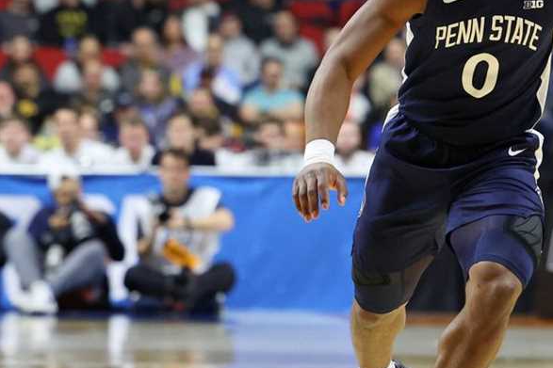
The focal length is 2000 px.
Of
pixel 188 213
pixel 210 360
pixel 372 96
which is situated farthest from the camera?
pixel 372 96

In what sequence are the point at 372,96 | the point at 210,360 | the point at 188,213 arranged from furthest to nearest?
the point at 372,96
the point at 188,213
the point at 210,360

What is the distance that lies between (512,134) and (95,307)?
34.2 ft

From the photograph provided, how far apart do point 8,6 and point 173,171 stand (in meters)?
6.62

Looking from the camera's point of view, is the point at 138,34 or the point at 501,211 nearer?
the point at 501,211

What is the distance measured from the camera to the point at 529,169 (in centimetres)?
680

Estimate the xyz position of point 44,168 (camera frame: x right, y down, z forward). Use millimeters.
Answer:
(-1983, -139, 17234)

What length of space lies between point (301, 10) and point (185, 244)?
242 inches

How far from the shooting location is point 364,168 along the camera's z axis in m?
17.1

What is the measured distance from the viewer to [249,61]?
2091cm

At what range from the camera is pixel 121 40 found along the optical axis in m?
22.1

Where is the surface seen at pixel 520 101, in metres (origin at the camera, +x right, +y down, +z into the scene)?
(0.83, -0.28, 6.75)

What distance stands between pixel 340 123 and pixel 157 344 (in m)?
6.73

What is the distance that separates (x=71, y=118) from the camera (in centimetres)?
1766

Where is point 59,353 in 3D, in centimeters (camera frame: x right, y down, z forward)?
(-131, 103, 1222)

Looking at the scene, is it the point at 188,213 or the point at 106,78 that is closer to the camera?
the point at 188,213

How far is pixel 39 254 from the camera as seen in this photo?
16.8 m

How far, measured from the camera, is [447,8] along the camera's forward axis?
6.57 metres

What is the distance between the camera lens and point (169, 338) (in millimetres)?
13763

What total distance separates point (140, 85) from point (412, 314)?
4484mm

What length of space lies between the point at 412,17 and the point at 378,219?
69 centimetres

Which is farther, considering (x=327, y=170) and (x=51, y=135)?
(x=51, y=135)

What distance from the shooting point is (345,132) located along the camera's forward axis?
17.2 m
